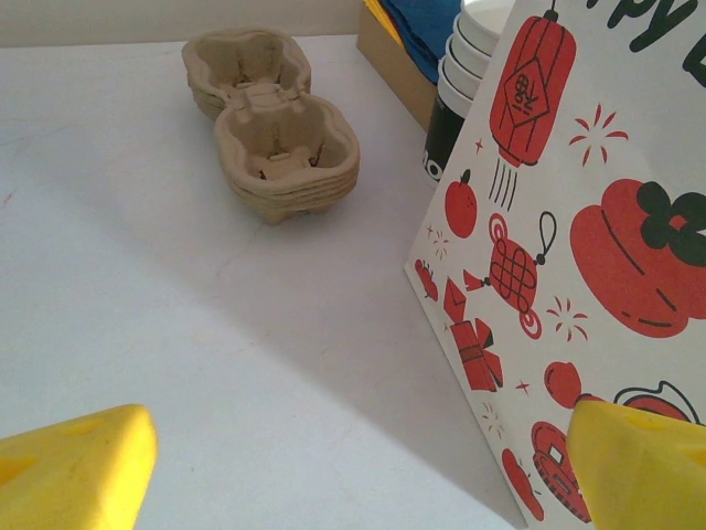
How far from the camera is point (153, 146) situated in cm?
41.1

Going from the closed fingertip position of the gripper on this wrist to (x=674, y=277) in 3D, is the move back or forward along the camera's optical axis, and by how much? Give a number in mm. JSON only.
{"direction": "forward", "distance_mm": 58}

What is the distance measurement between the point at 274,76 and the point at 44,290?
276mm

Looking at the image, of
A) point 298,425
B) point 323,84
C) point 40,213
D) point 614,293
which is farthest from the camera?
point 323,84

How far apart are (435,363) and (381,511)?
0.107 meters

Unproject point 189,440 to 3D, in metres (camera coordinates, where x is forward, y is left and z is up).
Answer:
(0.271, 0.103, -0.110)

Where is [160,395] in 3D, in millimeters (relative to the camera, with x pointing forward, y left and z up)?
(283, 127, -86)

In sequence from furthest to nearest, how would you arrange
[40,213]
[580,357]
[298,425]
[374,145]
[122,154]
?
[374,145], [122,154], [40,213], [298,425], [580,357]

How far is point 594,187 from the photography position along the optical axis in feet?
0.568

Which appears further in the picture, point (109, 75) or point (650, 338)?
point (109, 75)

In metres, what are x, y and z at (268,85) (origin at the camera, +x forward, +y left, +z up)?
(0.371, 0.073, 0.153)

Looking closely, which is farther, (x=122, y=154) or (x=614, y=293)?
(x=122, y=154)

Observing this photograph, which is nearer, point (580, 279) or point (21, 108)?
point (580, 279)

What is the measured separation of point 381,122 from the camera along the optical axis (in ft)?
1.548

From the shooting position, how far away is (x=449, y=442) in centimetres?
29.0

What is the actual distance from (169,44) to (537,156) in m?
0.480

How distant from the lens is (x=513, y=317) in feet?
0.773

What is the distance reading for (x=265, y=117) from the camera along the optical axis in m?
0.360

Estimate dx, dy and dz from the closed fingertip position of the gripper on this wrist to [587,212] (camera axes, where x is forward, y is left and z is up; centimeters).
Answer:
(8.5, -9.5, 5.6)

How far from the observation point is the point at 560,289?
0.199 meters

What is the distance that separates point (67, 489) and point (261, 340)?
0.815ft

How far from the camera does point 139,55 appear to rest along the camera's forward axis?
489mm

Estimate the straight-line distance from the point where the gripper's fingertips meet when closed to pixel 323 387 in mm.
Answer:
214

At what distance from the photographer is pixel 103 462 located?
7.6 centimetres

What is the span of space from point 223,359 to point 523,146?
0.762 ft

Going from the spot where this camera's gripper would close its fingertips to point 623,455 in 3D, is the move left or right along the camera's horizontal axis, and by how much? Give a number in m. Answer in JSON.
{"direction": "right", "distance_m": 0.046}
